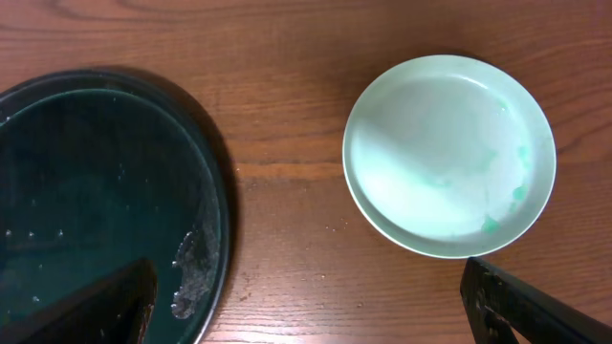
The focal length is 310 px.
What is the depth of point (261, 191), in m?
0.32
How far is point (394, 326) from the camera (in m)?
0.28
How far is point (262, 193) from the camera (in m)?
0.32
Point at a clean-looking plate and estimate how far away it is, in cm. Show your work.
Position in the image: (449, 158)
Edges: (343, 156), (555, 156)
Span in the image = 555 - 343 = 212 px
Physical span ≈ 18.9 cm
Distance from the camera = focal length * physical span / span in the image = 310 * 18.9 / 212 = 27.6 cm
